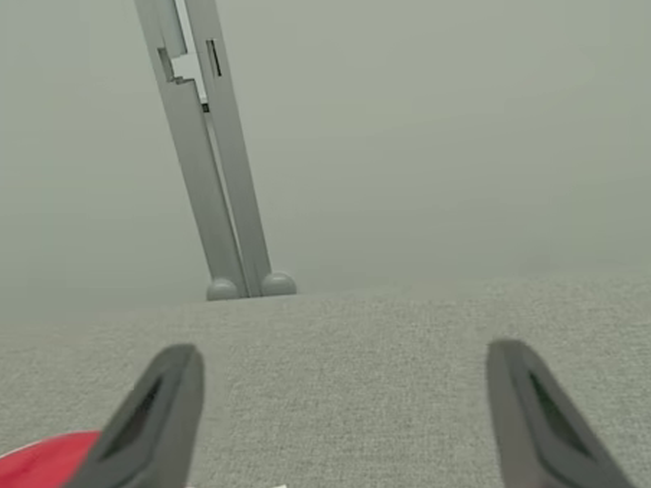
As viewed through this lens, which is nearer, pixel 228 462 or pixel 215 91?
pixel 228 462

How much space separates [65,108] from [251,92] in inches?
7.95

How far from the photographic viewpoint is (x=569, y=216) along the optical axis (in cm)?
75.9

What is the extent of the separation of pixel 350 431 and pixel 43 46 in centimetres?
59.5

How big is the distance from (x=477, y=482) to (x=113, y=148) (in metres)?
0.613

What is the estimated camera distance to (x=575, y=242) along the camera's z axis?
2.525 feet

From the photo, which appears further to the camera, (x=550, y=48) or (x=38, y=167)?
(x=38, y=167)

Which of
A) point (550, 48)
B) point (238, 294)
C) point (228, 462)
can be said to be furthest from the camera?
point (238, 294)

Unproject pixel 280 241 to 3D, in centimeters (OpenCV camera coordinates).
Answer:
(-5.1, -0.2, 80.1)

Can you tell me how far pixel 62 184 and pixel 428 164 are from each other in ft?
1.325

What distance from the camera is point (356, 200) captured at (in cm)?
77.4

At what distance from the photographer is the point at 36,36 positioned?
2.418 ft

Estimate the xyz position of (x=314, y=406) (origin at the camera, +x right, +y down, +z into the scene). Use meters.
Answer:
(-0.005, 0.079, 0.337)

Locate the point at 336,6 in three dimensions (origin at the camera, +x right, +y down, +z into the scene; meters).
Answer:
(0.010, -0.225, 0.698)

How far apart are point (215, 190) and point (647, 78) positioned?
1.476ft

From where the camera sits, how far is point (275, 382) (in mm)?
363

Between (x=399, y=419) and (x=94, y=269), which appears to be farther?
(x=94, y=269)

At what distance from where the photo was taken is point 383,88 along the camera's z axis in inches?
28.54

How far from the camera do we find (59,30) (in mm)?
733

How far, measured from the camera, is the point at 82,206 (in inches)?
31.77

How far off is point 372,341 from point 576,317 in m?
0.111

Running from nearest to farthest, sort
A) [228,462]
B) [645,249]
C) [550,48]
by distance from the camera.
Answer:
[228,462] < [550,48] < [645,249]

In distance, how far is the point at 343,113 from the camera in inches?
29.06
